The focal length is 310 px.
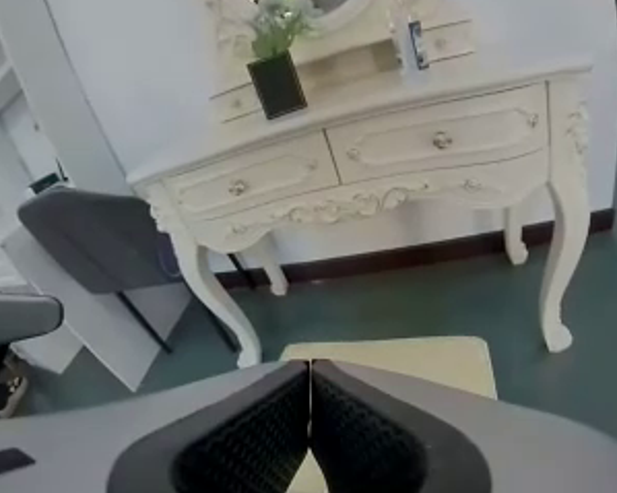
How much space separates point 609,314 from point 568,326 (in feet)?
0.489

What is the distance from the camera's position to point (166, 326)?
132.0cm

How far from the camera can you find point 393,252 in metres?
1.176

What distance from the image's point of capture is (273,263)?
1251 millimetres

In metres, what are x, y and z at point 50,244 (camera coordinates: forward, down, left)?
(0.825, 0.014, 0.792)

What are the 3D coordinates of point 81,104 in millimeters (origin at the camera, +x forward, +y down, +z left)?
(986, -519, 880)

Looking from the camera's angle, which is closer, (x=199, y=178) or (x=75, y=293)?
(x=199, y=178)

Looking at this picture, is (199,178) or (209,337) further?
(209,337)

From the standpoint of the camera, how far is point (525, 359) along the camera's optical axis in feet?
2.574

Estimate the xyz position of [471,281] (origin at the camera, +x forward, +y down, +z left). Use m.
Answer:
(1.056, 0.137, -0.585)

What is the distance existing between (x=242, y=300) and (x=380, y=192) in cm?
96.1

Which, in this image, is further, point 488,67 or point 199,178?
point 199,178

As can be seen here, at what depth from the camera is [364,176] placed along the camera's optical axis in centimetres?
59.8

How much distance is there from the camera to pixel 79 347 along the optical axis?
140.6 centimetres

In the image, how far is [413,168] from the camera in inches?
22.15

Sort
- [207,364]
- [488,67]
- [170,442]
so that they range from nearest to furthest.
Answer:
[170,442]
[488,67]
[207,364]

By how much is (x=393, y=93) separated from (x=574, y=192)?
43.0 cm

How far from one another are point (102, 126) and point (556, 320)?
1696 millimetres

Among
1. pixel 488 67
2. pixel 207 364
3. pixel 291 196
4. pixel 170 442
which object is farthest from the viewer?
pixel 207 364

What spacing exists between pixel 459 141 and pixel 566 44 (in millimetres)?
610

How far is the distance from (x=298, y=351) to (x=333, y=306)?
2.067 ft

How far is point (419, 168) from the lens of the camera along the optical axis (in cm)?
56.0

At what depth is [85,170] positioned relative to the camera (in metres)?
1.030
